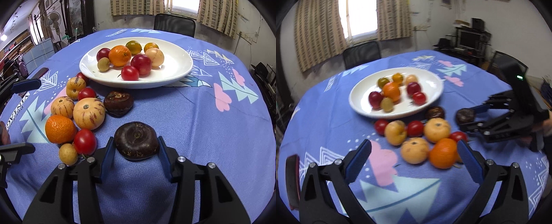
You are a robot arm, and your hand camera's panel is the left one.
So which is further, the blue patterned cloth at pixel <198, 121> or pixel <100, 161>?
The blue patterned cloth at pixel <198, 121>
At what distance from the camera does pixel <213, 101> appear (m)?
0.157 metres
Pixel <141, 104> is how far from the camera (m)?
0.158 metres
